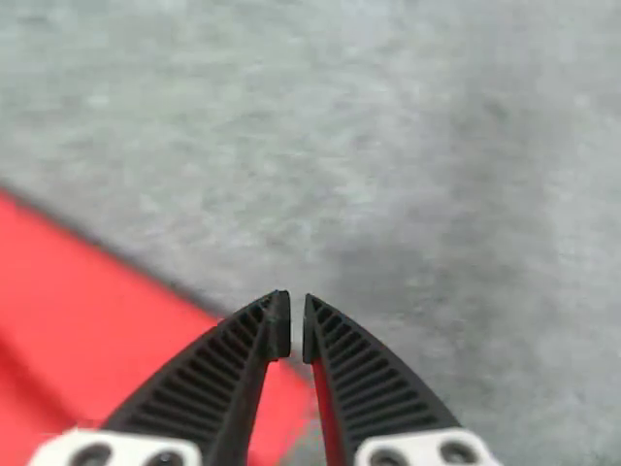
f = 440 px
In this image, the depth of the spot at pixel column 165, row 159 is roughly 6 inches.
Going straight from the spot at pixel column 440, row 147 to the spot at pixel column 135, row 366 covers 6 inches.
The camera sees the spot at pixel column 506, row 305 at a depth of 8 inches.
